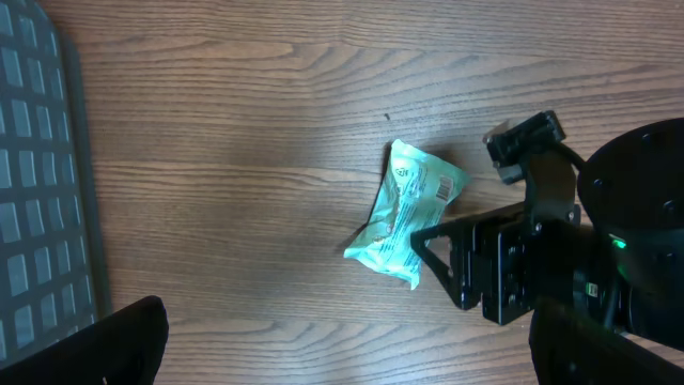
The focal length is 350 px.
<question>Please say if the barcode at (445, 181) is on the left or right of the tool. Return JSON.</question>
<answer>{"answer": "right"}</answer>
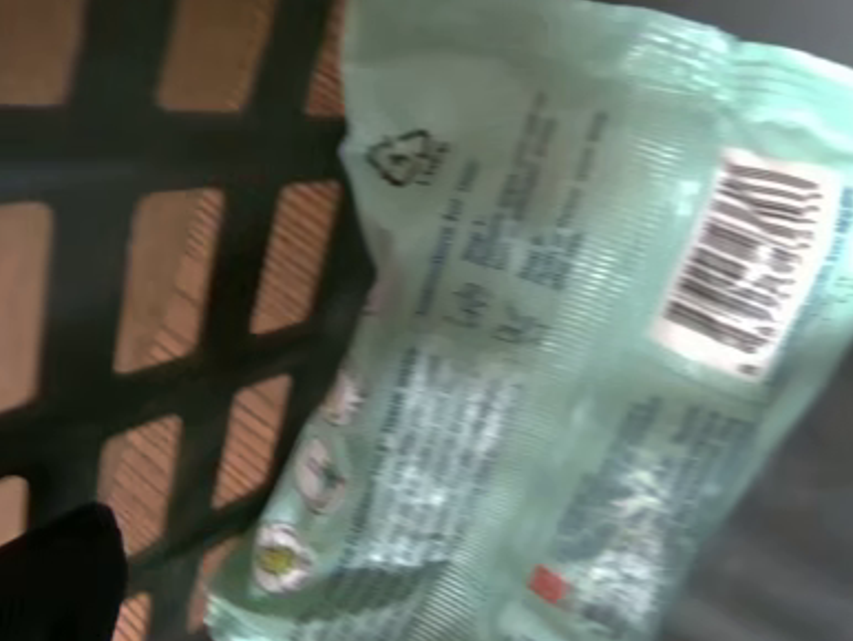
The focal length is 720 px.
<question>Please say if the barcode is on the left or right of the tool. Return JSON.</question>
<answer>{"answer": "right"}</answer>
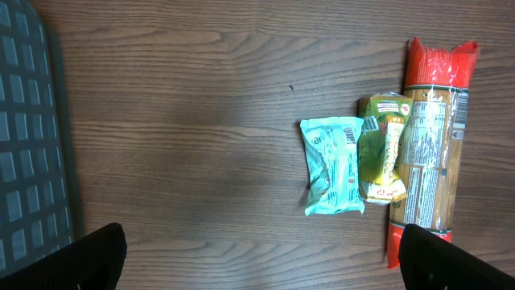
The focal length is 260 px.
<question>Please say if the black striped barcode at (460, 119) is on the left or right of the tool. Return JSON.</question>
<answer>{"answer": "right"}</answer>
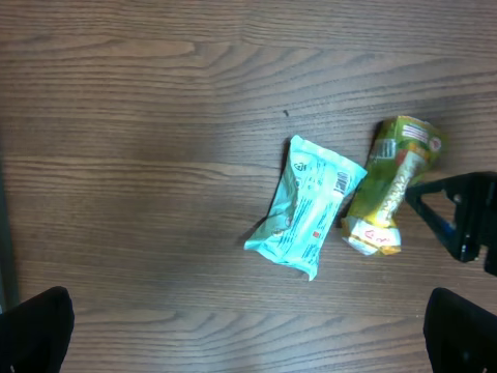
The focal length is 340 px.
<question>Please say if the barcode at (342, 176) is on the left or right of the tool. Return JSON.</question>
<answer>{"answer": "right"}</answer>
